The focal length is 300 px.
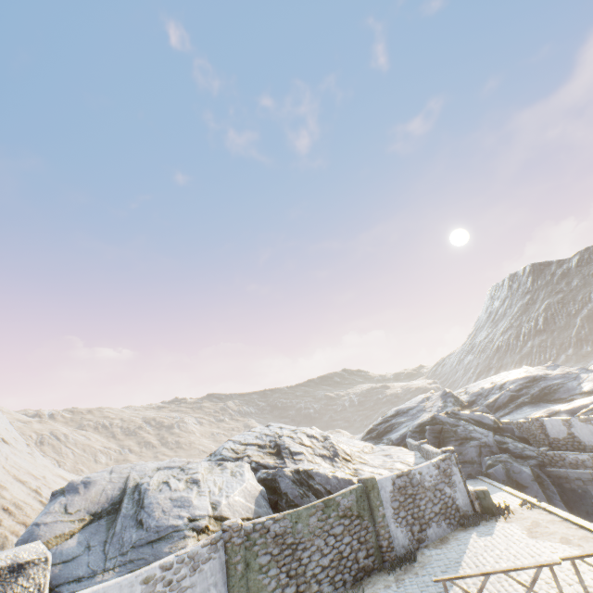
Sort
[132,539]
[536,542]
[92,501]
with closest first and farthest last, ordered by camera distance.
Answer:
[132,539], [536,542], [92,501]

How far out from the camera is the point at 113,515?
492 inches

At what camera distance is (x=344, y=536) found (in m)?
12.1

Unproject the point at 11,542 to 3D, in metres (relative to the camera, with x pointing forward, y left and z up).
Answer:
(20.12, 19.34, -16.70)

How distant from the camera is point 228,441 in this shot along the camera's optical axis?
22812 mm

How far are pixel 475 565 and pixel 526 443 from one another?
17041 mm

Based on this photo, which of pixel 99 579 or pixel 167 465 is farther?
pixel 167 465

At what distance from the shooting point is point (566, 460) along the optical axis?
64.7ft

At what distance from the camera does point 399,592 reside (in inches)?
409

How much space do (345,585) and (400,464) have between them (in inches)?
427

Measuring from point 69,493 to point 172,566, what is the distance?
756 centimetres

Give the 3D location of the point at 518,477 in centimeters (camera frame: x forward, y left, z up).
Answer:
(2039, -1526, -1246)

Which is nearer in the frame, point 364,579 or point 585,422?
point 364,579

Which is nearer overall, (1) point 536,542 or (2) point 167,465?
(1) point 536,542

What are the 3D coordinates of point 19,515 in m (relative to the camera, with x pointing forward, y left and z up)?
(23.30, 21.73, -17.22)

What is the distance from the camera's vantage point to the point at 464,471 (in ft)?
74.4

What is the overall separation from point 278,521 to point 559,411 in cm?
2725

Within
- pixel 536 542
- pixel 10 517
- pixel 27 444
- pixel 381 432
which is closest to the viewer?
pixel 536 542

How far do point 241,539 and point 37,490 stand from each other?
29403mm

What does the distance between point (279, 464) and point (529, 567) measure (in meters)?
13.6

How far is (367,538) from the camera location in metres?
12.4

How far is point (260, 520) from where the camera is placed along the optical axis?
440 inches

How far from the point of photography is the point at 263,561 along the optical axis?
417 inches
